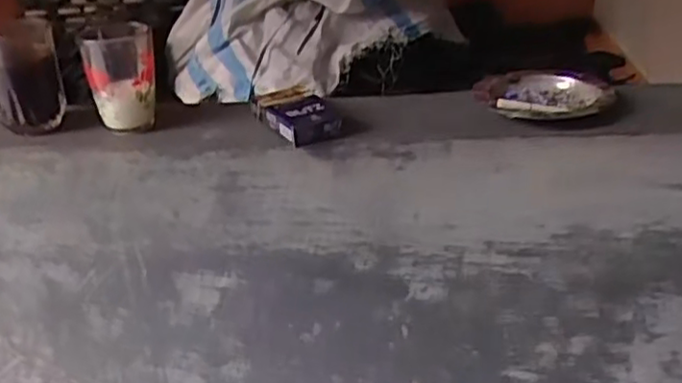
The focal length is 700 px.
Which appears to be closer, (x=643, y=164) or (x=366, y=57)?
(x=643, y=164)

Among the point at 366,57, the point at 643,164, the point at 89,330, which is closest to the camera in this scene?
the point at 643,164

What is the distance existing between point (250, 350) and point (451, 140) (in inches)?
12.04

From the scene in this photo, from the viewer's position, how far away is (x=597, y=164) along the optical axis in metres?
0.585

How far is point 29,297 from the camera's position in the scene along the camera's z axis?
71.7cm

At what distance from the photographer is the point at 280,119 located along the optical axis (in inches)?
23.79

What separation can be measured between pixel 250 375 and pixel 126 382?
0.140 metres

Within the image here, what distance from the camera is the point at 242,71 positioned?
1.829 metres

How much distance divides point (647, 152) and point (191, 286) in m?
0.431

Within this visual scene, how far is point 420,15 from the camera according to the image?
1.894m

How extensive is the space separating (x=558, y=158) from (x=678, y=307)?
188mm

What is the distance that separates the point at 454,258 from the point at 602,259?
12.8cm

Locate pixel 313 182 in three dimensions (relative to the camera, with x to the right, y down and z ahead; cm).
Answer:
(-2.4, -0.8, 61.6)

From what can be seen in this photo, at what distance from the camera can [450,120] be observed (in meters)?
0.648

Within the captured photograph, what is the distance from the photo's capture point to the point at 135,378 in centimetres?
75.2

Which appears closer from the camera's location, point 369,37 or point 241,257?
point 241,257

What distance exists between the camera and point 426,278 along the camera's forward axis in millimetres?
655

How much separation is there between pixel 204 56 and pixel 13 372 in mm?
1248

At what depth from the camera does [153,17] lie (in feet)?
6.802

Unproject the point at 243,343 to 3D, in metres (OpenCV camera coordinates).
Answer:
(-0.099, 0.153, 0.712)

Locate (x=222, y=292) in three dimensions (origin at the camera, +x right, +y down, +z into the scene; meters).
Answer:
(-0.117, 0.099, 0.687)

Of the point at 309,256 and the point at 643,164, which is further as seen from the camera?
the point at 309,256

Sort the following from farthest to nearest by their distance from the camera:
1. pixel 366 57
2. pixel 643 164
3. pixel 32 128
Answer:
pixel 366 57
pixel 32 128
pixel 643 164
